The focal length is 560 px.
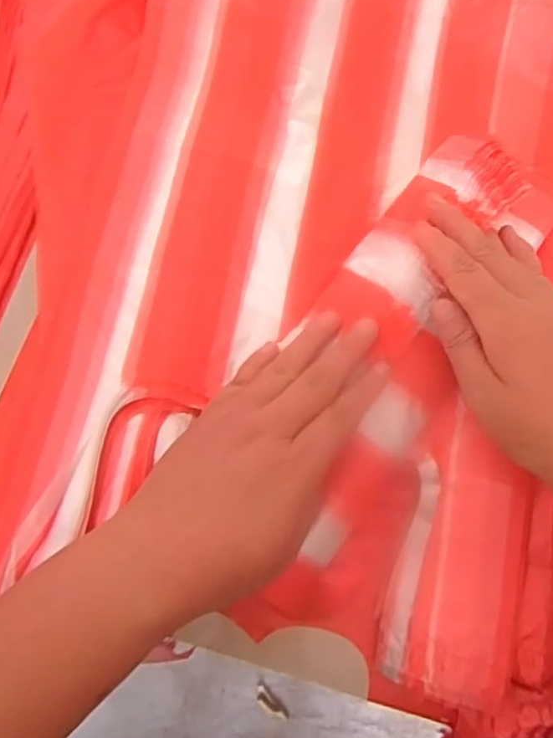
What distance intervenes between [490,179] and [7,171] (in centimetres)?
33.8

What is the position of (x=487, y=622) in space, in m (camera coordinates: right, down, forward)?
(0.127, 0.145, 0.354)

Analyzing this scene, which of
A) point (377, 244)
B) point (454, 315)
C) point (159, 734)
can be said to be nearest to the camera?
point (454, 315)

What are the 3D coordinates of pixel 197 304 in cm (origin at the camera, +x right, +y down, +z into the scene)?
(-5.0, -4.5, 37.1)

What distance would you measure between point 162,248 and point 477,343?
20.8 cm

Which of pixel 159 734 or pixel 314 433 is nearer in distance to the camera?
pixel 314 433

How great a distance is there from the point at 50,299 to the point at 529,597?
0.352m

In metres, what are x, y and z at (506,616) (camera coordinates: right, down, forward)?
(0.138, 0.141, 0.353)

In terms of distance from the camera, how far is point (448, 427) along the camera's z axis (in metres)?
0.360

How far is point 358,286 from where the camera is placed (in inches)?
13.69

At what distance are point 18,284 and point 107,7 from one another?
21.5 cm

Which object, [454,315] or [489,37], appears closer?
[454,315]

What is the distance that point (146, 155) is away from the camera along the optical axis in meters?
0.379

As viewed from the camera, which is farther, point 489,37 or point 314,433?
point 489,37

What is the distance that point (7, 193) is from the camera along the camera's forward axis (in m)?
0.409

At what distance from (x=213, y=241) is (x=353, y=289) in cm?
9.9

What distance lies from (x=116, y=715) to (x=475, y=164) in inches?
30.83

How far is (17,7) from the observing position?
0.416 m

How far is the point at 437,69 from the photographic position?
0.375m

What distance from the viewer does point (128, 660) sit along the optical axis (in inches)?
11.45

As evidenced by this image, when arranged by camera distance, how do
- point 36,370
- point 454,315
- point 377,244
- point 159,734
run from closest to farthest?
point 454,315
point 377,244
point 36,370
point 159,734

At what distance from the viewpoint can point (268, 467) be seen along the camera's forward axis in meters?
0.303

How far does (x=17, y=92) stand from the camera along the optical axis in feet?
1.357
